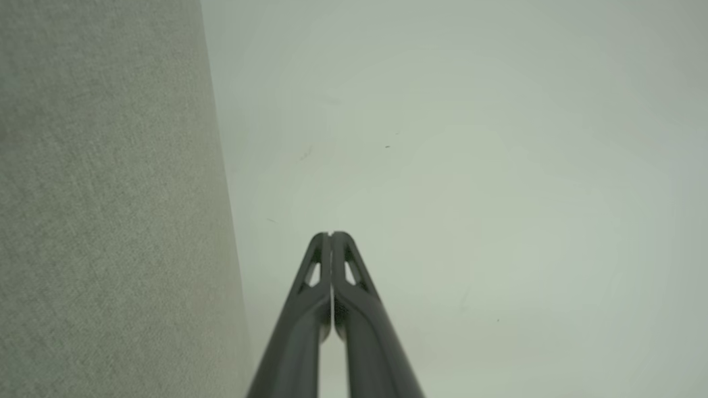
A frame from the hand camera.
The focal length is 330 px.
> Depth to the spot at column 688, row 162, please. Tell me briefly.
Approximately 66.8 centimetres.
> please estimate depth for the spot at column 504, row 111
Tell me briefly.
Roughly 61.9 centimetres from the viewpoint.
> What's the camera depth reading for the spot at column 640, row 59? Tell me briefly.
Estimated at 58.4 centimetres.
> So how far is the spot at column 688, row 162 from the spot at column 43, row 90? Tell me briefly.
Approximately 94.2 centimetres.
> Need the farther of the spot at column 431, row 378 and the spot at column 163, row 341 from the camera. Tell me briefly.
I'd go with the spot at column 431, row 378.
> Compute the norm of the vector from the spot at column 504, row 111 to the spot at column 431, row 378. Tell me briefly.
~71.6 centimetres
